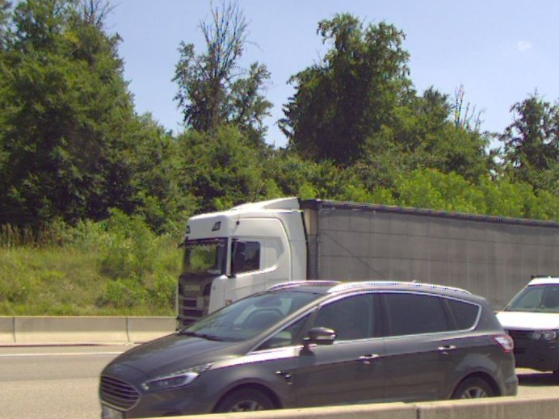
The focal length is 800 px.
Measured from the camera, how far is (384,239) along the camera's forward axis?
71.8 ft

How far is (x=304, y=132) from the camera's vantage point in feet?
251

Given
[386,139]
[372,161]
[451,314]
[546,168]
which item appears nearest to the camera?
[451,314]

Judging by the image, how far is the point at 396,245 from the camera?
2215cm

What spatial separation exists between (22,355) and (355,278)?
8.86 m

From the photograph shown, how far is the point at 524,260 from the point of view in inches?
989

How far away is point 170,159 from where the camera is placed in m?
48.7

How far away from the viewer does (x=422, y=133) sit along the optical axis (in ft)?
245

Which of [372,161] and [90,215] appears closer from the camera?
[90,215]

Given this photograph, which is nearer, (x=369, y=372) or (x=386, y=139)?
(x=369, y=372)

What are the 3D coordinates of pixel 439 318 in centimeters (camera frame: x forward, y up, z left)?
(1063, -140, -212)

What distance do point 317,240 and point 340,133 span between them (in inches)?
2179

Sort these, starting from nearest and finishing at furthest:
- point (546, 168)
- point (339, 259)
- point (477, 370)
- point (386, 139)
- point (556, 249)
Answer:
point (477, 370)
point (339, 259)
point (556, 249)
point (546, 168)
point (386, 139)

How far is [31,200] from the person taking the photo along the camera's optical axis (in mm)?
43578

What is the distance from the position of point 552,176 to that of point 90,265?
177 feet

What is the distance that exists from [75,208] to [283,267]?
2751 centimetres

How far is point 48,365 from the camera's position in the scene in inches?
581

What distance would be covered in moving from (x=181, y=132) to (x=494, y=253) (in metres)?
38.6

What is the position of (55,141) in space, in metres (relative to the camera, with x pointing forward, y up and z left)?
(43.47, 3.54, 12.27)

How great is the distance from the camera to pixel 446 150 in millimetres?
64691

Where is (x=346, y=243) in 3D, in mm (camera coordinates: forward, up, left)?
(21199, -890, -1749)

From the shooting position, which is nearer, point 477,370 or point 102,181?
point 477,370

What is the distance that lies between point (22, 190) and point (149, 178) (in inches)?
289
